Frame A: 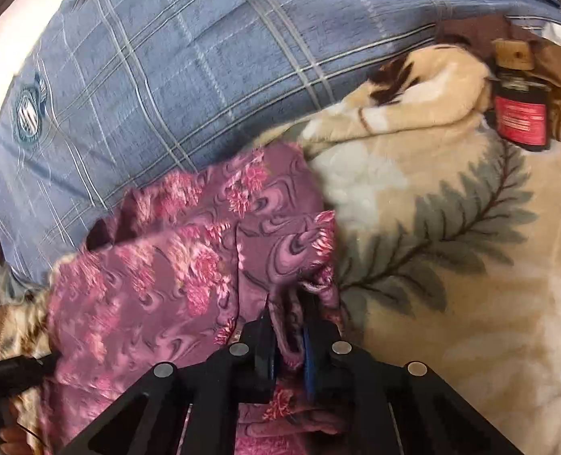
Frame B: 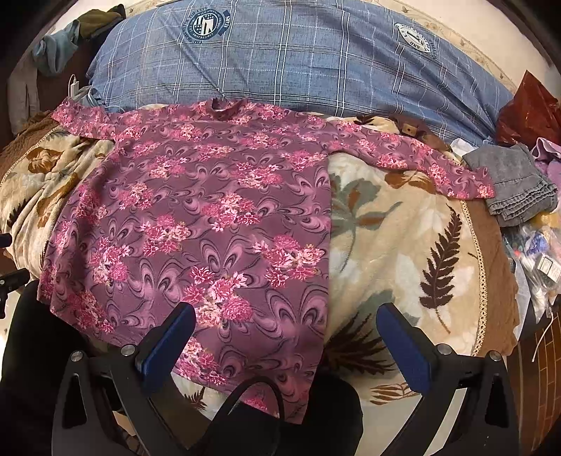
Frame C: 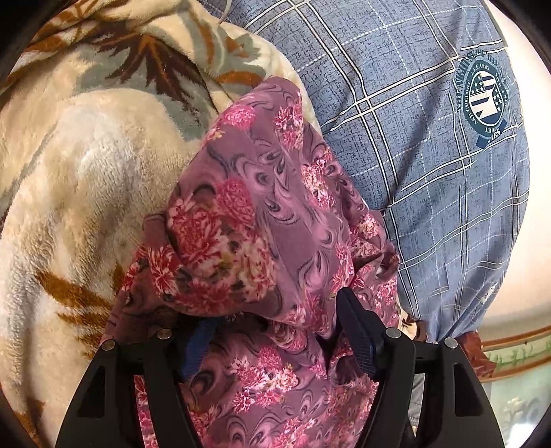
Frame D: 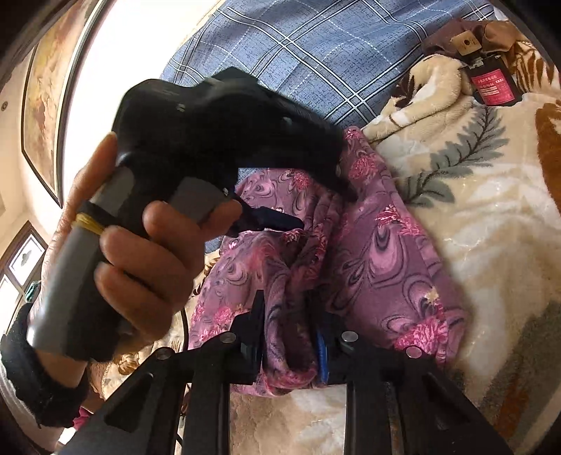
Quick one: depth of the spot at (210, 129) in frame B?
Roughly 35.6 cm
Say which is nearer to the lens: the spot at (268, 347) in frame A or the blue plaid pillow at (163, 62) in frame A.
The spot at (268, 347) in frame A
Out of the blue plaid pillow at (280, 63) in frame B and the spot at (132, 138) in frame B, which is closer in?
The spot at (132, 138) in frame B
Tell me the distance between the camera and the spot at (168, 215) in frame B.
Roughly 23.5 cm
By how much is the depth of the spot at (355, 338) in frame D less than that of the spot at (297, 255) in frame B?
13.5 cm
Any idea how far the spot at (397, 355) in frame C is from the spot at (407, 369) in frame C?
Roughly 0.8 cm
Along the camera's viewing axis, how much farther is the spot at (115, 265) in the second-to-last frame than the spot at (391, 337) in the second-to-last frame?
Roughly 2.2 cm
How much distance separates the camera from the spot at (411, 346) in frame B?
Roughly 6.9 cm
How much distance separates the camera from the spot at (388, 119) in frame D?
Roughly 19.2 cm
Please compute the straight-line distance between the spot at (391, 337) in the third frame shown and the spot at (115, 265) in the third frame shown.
Roughly 14.4 cm
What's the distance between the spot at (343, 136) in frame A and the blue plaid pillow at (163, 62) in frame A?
Roughly 18.6 cm
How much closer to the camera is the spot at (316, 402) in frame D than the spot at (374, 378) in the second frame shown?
8.8 cm
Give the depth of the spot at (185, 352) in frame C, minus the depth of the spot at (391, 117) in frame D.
-11.8 cm
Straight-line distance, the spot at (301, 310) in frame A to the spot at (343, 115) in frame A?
Roughly 13.6 cm
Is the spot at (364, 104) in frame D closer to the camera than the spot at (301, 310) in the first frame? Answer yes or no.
No
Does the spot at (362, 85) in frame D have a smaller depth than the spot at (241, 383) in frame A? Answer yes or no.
No
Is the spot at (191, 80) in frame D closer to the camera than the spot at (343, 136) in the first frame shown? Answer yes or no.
No
